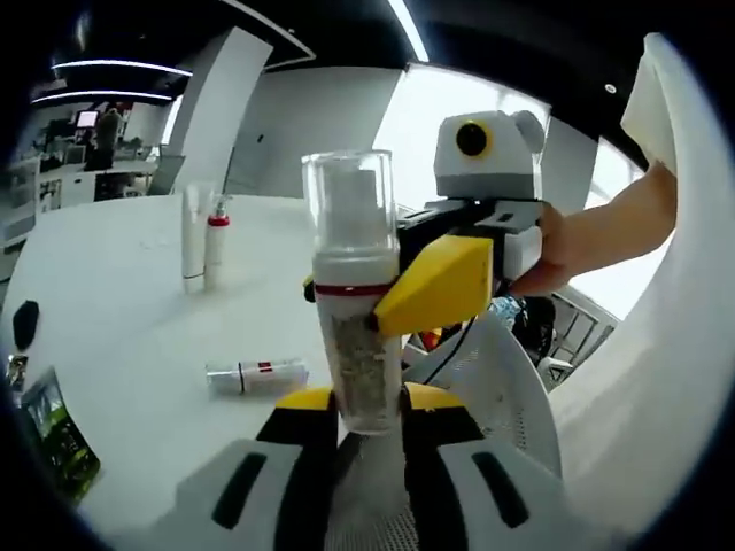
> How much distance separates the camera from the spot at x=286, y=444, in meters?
0.06
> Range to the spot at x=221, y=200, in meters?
0.33
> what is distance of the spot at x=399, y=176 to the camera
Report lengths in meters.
2.43
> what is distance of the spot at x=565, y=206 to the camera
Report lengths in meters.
1.78
